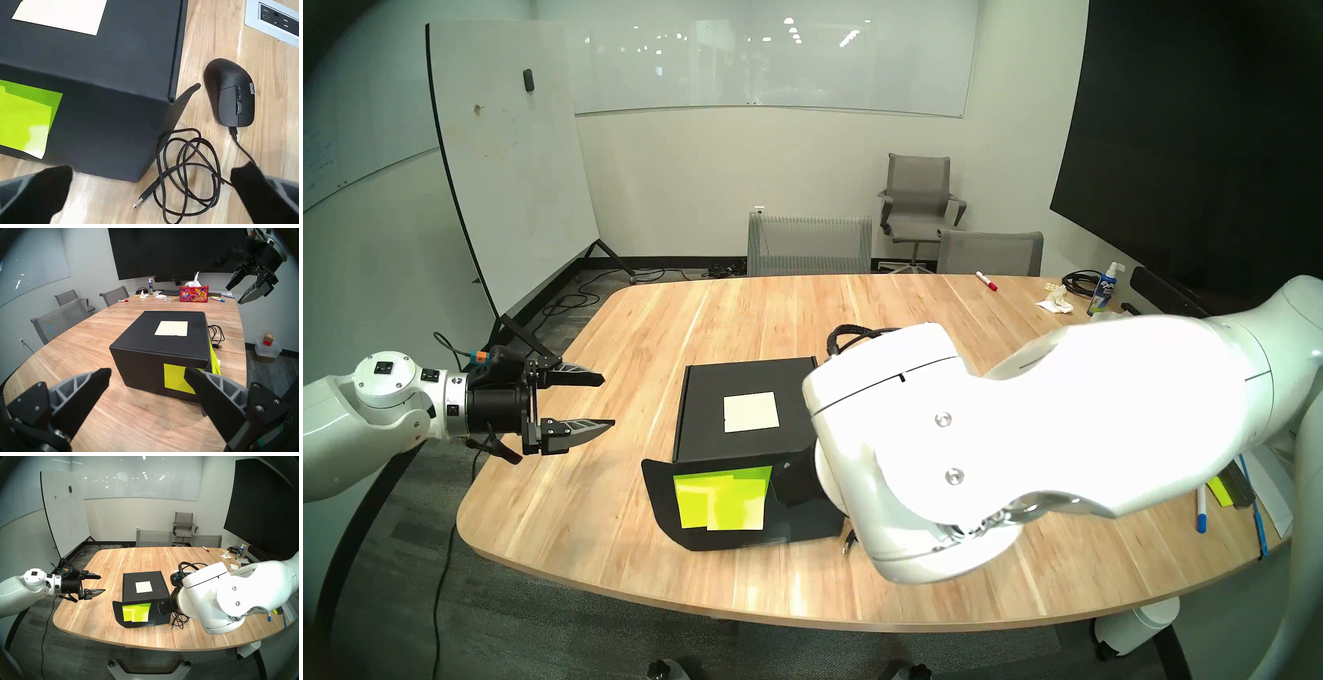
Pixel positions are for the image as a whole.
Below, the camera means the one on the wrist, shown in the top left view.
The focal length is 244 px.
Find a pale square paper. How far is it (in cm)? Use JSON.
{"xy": [64, 0], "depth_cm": 22.4}
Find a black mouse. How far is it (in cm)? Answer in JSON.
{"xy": [230, 94], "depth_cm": 36.4}
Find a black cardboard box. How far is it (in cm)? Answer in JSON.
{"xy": [55, 56], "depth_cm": 19.8}
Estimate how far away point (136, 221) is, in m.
0.298
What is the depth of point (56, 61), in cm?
19.6
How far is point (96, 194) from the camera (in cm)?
30.3
